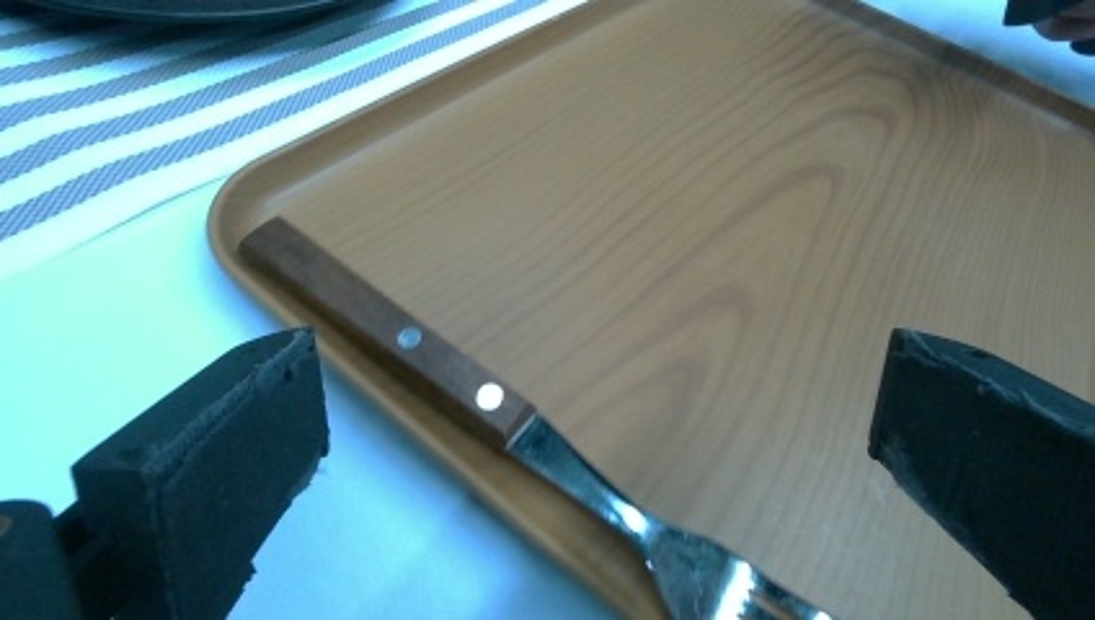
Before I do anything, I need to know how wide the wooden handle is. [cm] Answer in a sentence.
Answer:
It's about 1.5 cm across.
